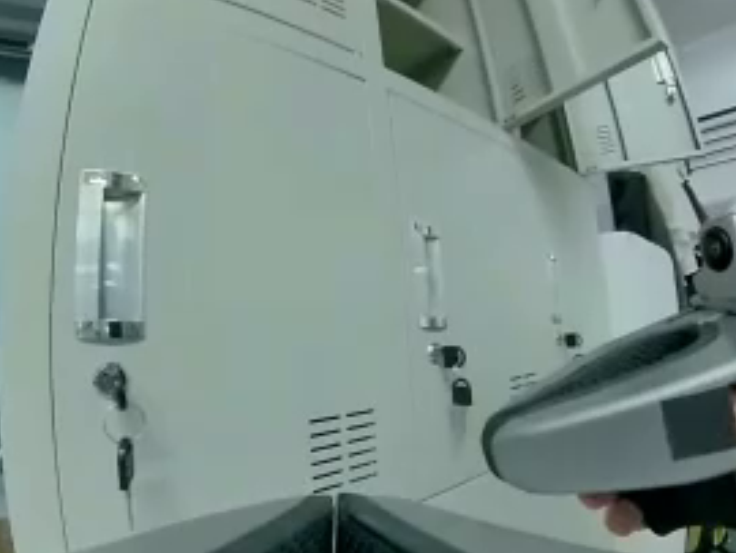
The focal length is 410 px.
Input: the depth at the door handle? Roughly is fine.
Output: about 9 in
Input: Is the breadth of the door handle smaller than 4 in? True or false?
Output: true
